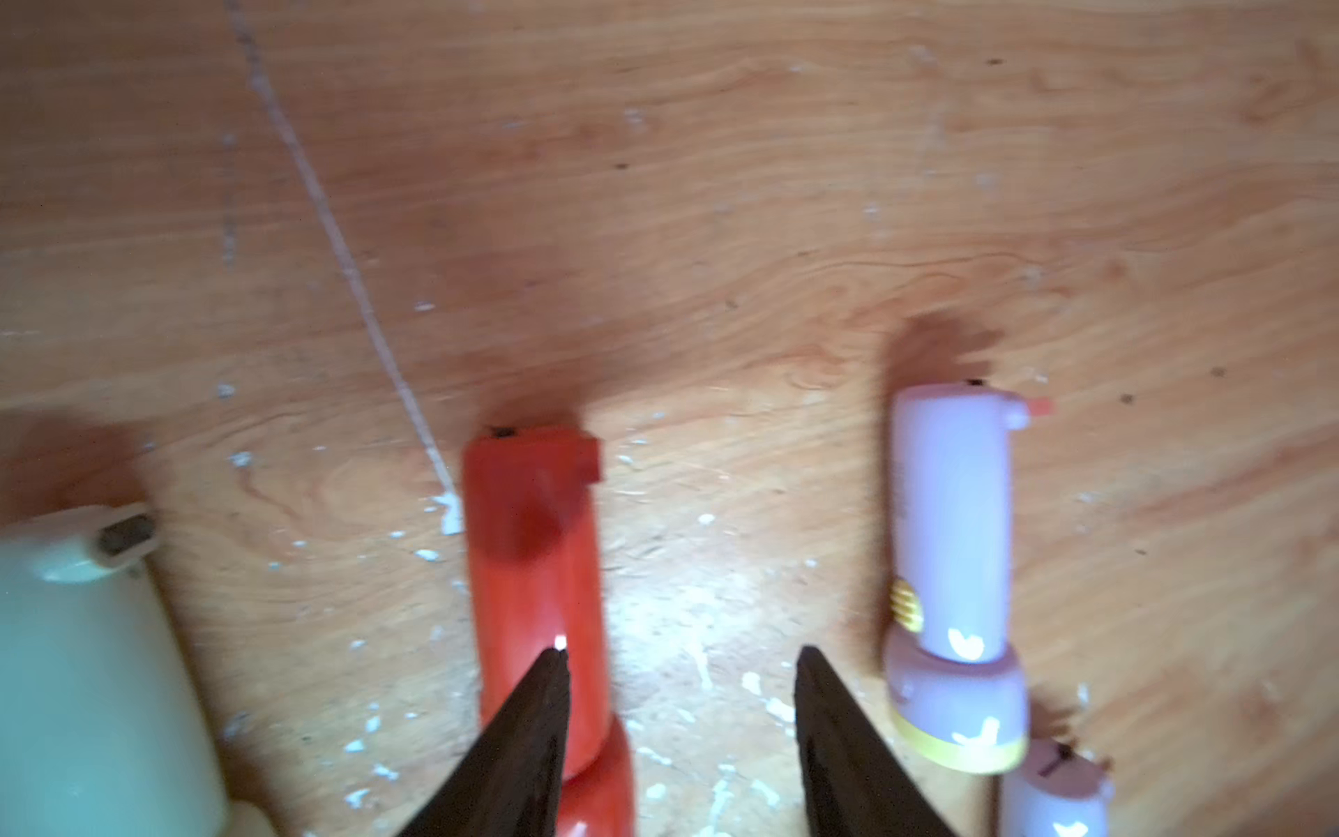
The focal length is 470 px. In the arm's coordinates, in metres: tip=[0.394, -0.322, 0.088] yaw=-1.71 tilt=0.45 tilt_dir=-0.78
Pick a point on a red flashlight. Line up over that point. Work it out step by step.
Red flashlight: pixel (533, 572)
Going straight down, the gripper lands at: (622, 539)
Error right in the image ~ -0.028 m
Error up in the image ~ 0.006 m (as if seen from straight overhead; perspective puts the point's pixel below the landing spot)
Image right, in the arm's axes = (cos(yaw), sin(yaw)) = (cos(-1.71), sin(-1.71)) = (-0.139, -0.990)
Image up, in the arm's axes = (-sin(yaw), cos(yaw)) = (0.990, -0.139)
Move = error right * image right + error up * image up = -0.028 * (-0.139, -0.990) + 0.006 * (0.990, -0.139) = (0.010, 0.027) m
Target = tip + move = (0.394, -0.322) + (0.010, 0.027) = (0.404, -0.295) m
Distance to move = sqrt(0.010**2 + 0.027**2) = 0.029 m
Lined up before the move (within 0.02 m)? 0.029 >= 0.02, so no
